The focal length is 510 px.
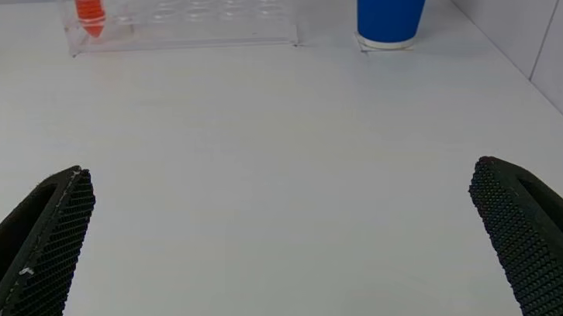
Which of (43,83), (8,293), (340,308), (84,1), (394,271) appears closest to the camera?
(8,293)

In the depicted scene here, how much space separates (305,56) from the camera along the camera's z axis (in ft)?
1.68

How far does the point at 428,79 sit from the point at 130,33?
0.31 m

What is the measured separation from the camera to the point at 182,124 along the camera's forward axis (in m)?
0.41

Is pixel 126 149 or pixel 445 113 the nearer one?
pixel 126 149

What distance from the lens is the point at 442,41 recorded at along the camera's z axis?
21.36 inches

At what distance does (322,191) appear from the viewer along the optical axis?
34.0cm

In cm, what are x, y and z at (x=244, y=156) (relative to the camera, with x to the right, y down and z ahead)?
(-2.8, -0.1, 37.3)

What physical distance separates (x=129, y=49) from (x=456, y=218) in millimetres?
371

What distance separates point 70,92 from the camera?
45.5 centimetres

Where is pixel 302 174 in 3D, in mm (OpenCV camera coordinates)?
(14, 12, 356)

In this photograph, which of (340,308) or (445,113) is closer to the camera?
(340,308)

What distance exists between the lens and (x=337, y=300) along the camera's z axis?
0.27 m

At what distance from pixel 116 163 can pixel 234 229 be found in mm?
115

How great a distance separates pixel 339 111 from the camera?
0.43 meters

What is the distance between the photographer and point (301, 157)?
37.2 cm

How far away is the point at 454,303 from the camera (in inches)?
10.46

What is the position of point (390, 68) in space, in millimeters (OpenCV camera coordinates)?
(101, -83, 490)

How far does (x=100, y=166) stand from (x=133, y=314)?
0.14 m

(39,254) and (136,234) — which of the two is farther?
(136,234)

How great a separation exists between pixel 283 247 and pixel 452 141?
6.74 inches

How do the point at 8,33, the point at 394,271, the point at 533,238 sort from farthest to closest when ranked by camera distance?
the point at 8,33
the point at 394,271
the point at 533,238

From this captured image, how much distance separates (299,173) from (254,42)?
229 millimetres
